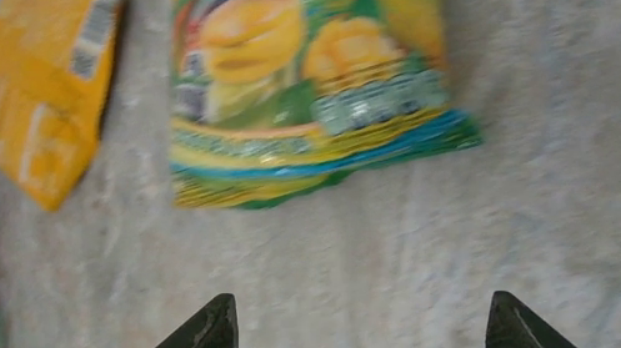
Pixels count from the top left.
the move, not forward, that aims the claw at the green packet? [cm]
Go 1.7 centimeters left and 3.8 centimeters up.

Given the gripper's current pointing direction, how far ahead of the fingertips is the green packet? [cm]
Looks like 8.0 centimeters.

